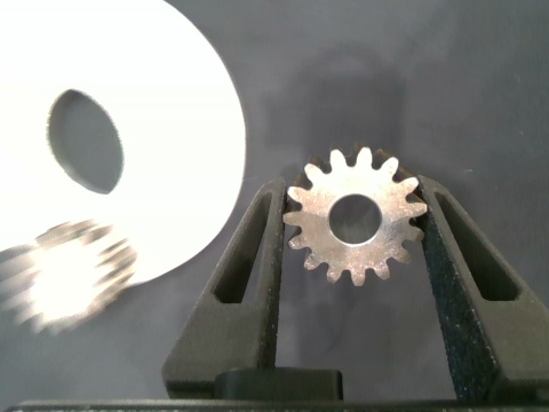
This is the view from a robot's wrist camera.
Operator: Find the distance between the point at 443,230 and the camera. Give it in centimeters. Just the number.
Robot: 8.9
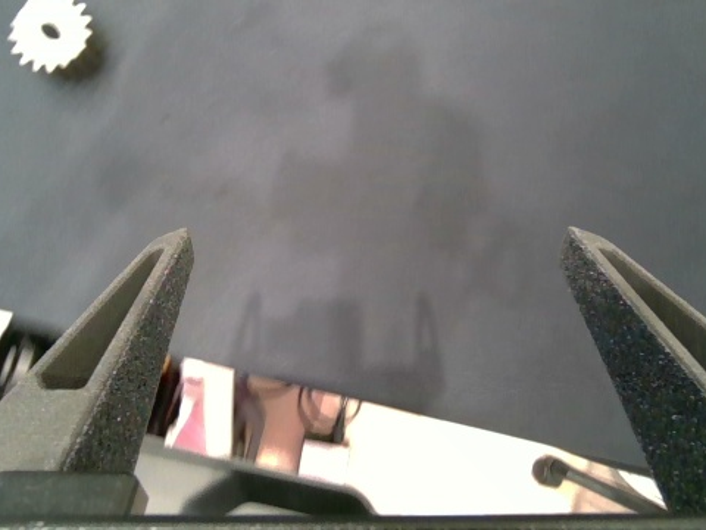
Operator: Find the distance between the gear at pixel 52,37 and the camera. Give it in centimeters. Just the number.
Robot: 26.9
